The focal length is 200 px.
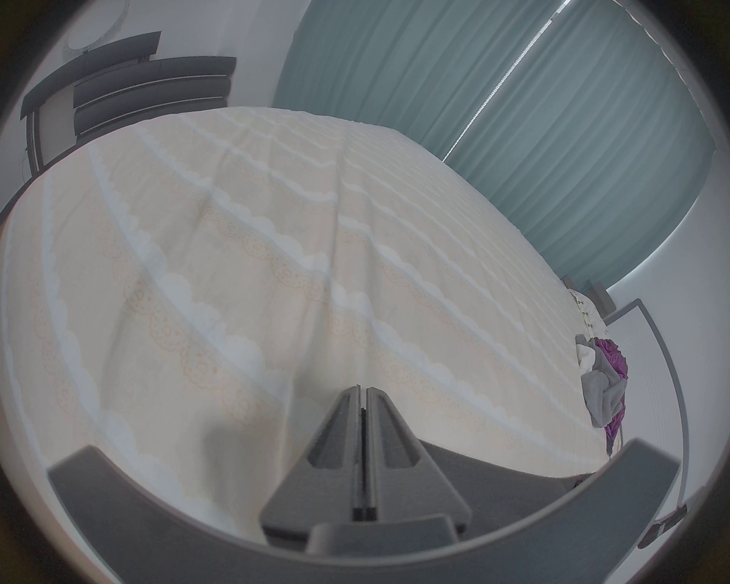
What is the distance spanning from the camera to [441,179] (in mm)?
555

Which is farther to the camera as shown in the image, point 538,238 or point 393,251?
point 538,238

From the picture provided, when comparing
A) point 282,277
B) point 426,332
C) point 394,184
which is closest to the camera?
point 282,277

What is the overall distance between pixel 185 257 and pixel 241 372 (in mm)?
84

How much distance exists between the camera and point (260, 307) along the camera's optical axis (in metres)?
0.110

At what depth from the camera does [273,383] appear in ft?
0.299

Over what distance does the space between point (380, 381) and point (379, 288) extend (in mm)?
73

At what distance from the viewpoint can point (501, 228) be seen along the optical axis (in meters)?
0.587

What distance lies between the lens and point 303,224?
161 millimetres

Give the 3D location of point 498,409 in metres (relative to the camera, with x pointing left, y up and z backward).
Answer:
(-0.128, -0.112, -0.148)

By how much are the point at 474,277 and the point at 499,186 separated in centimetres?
130.7

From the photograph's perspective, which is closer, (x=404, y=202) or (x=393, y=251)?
(x=393, y=251)

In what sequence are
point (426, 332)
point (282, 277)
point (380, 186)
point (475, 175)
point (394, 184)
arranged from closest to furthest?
point (282, 277)
point (426, 332)
point (380, 186)
point (394, 184)
point (475, 175)

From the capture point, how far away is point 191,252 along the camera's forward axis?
0.340ft

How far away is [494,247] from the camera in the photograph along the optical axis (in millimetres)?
396

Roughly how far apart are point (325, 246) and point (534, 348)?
33.6 centimetres

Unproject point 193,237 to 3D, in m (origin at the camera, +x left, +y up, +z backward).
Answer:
(0.121, 0.039, -0.109)

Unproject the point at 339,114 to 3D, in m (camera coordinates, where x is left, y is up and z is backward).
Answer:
(0.204, 1.447, -1.260)

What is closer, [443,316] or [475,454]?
[475,454]

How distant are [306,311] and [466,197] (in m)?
0.674

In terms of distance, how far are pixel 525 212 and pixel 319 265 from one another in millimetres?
1577

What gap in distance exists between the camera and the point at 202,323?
0.088 m

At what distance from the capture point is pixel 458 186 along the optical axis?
0.643 meters
